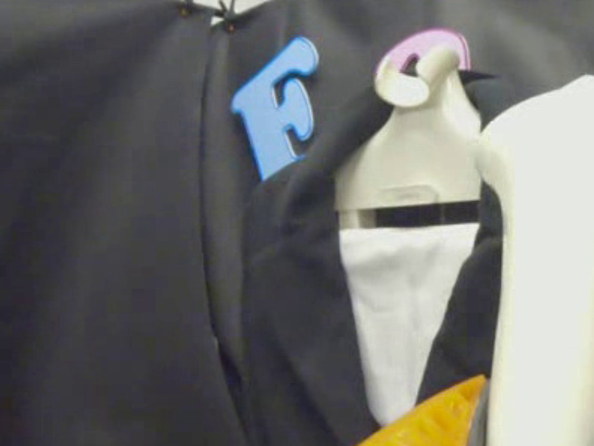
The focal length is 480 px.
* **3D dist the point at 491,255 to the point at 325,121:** 73 centimeters.
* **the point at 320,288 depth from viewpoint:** 36 centimeters.
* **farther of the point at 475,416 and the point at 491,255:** The point at 491,255.
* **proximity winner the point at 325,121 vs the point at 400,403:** The point at 400,403.
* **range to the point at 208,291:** 107 centimeters.
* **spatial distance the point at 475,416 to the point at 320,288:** 25 centimeters.
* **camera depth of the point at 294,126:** 98 centimeters.
